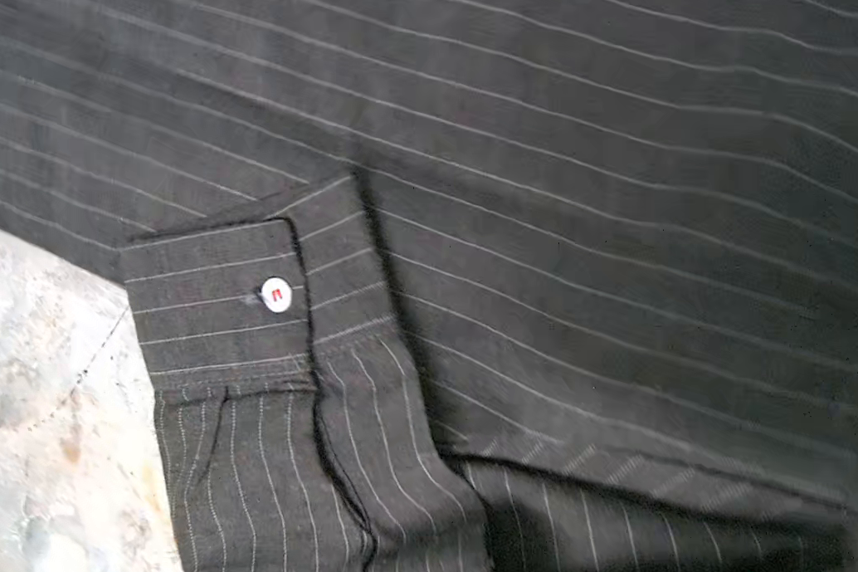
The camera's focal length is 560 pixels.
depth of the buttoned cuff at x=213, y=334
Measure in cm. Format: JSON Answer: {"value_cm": 21.3}
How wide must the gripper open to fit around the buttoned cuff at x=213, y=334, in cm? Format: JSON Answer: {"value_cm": 6.0}
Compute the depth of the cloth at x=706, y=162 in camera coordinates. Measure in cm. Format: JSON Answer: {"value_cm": 17.0}
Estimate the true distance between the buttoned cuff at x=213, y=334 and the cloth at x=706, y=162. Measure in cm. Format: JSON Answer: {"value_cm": 17.9}
